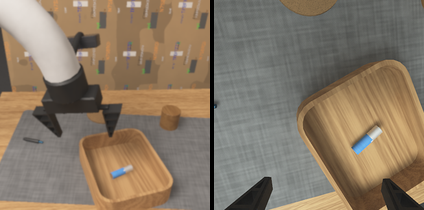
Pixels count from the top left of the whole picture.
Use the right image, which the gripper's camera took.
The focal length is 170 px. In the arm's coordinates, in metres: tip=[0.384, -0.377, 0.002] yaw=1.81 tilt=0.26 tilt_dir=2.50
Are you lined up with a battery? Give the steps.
Battery: at (366, 139)
Spot straight below the gripper: (317, 156)
Gap right in the picture ≈ 0.075 m
Gap up in the picture ≈ 0.008 m
Picture right, in the arm's axes = (cos(yaw), sin(yaw)) = (cos(1.81), sin(1.81)) = (-0.237, 0.972)
Picture up, in the arm's axes = (-sin(yaw), cos(yaw)) = (-0.972, -0.237)
Move = gap right × picture right + gap up × picture up = 0.075 × (-0.237, 0.972) + 0.008 × (-0.972, -0.237) = (-0.026, 0.071) m
Goal = tip + move = (0.384, -0.377) + (-0.026, 0.071) = (0.358, -0.306) m
Distance to move = √((-0.026)² + 0.071²) = 0.076 m
Lined up (within 0.02 m)? 0.076 ≥ 0.02, so no
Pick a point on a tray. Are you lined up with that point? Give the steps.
Tray: at (355, 118)
Spot straight below the gripper: (317, 156)
Gap right in the picture ≈ 0.062 m
Gap up in the picture ≈ 0.037 m
Picture right, in the arm's axes = (cos(yaw), sin(yaw)) = (cos(1.81), sin(1.81)) = (-0.237, 0.972)
Picture up, in the arm's axes = (-sin(yaw), cos(yaw)) = (-0.972, -0.237)
Move = gap right × picture right + gap up × picture up = 0.062 × (-0.237, 0.972) + 0.037 × (-0.972, -0.237) = (-0.051, 0.051) m
Goal = tip + move = (0.384, -0.377) + (-0.051, 0.051) = (0.333, -0.326) m
Distance to move = √((-0.051)² + 0.051²) = 0.072 m
Lined up (within 0.02 m)? 0.072 ≥ 0.02, so no
